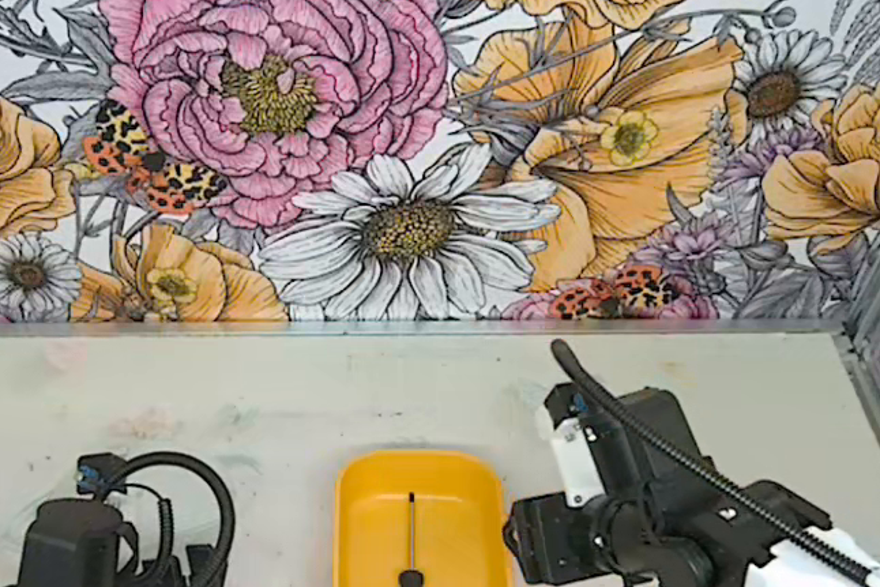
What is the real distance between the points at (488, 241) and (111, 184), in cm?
42.7
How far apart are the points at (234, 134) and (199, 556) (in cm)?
49.4
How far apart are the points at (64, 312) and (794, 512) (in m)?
0.920
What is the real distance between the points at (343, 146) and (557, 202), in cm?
24.9
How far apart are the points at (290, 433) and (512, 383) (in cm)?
26.3
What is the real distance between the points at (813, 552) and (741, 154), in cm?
67.1
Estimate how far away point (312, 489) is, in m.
1.101
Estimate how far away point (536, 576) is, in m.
0.793
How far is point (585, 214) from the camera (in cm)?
115.7
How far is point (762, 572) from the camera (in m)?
0.575
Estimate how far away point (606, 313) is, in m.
1.281
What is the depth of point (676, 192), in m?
1.142
